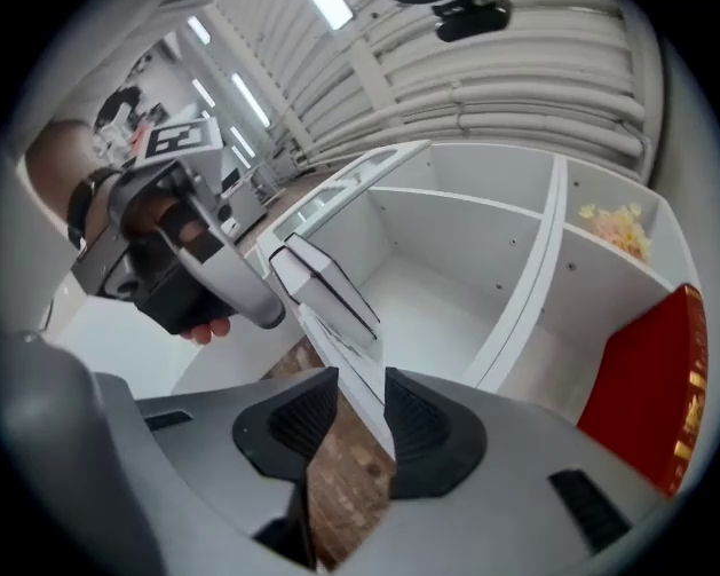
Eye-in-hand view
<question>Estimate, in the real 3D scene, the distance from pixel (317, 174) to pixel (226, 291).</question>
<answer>approx. 3254 mm</answer>
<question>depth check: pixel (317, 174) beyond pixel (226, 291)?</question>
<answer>yes</answer>
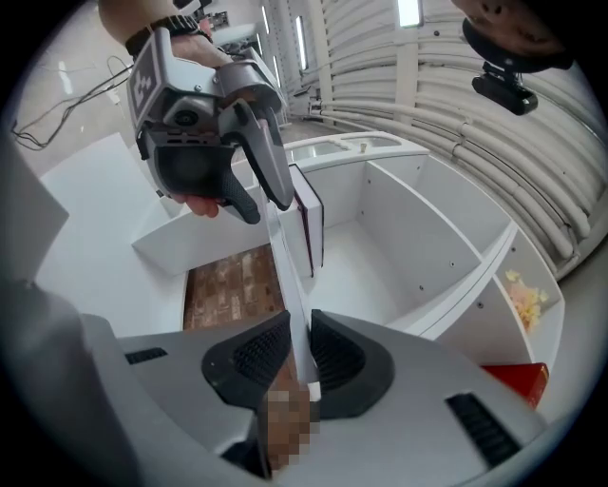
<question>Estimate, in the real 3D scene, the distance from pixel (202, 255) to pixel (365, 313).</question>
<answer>approx. 558 mm</answer>
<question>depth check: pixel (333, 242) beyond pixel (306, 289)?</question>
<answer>yes</answer>
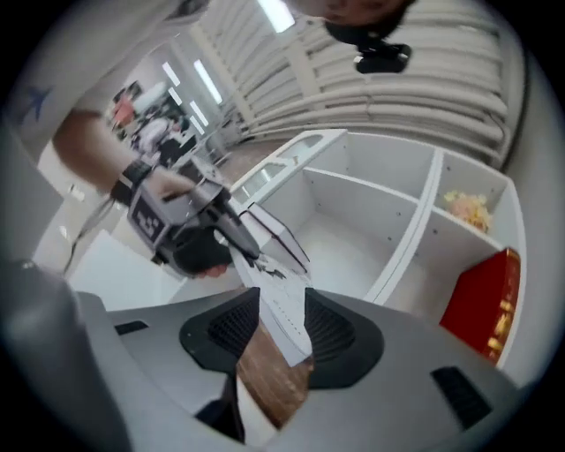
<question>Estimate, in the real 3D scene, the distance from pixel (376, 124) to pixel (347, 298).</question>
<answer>approx. 1381 mm</answer>
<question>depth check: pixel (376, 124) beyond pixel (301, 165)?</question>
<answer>yes</answer>
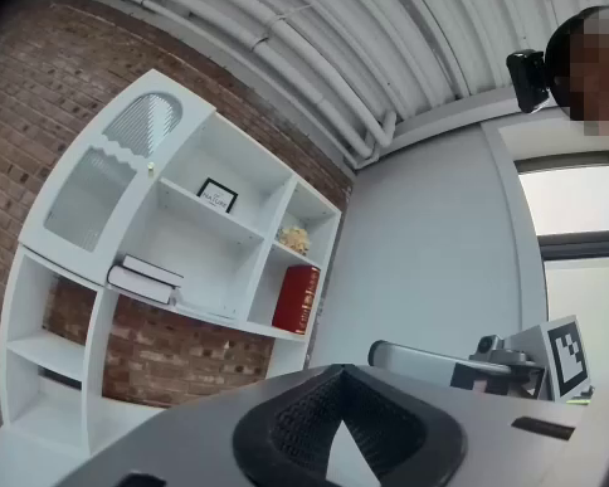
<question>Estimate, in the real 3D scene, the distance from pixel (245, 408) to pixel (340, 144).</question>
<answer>approx. 1538 mm</answer>
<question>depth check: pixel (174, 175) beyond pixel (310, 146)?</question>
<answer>no</answer>
